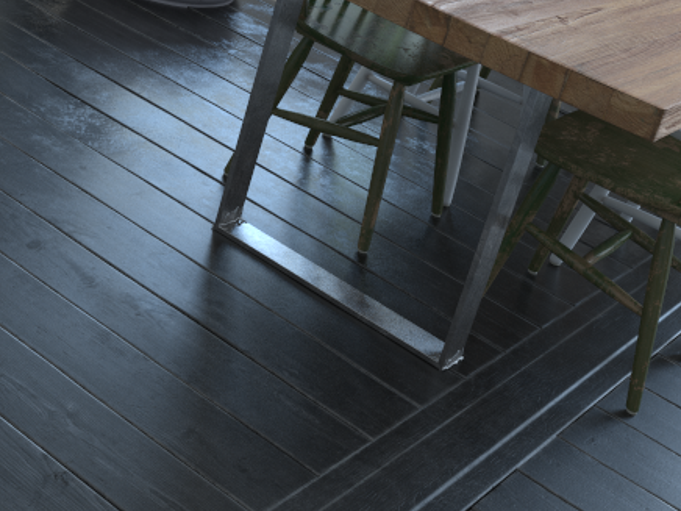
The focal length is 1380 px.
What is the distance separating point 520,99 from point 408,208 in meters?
0.56

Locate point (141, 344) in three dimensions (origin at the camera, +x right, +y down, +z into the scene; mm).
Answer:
(-370, 162, 2598)

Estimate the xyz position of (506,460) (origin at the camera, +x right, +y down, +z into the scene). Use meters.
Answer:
(0.30, 0.36, 2.61)

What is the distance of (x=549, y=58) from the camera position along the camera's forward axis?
95.2 inches

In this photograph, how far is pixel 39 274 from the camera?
2.71m

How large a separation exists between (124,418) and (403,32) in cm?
127

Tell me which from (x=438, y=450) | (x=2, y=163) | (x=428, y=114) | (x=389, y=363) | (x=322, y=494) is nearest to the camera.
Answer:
(x=322, y=494)

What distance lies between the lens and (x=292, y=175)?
3.43 m

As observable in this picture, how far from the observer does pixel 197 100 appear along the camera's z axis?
3680 mm

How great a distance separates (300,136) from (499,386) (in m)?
1.10

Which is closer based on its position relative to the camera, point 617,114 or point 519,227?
point 617,114

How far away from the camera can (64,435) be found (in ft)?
7.56

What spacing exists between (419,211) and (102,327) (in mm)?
1093

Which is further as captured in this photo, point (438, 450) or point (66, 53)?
point (66, 53)

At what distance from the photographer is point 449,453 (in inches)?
101

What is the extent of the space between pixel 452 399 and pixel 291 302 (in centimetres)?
39

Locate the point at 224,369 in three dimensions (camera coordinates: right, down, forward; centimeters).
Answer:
(-22, 21, 261)

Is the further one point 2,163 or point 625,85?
point 2,163

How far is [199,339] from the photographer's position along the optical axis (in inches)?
105

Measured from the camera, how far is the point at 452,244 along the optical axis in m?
3.35

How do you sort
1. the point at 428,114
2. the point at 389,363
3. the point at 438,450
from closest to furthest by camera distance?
the point at 438,450
the point at 389,363
the point at 428,114

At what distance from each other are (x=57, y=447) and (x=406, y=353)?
83cm

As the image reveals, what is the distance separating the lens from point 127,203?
3.06 m
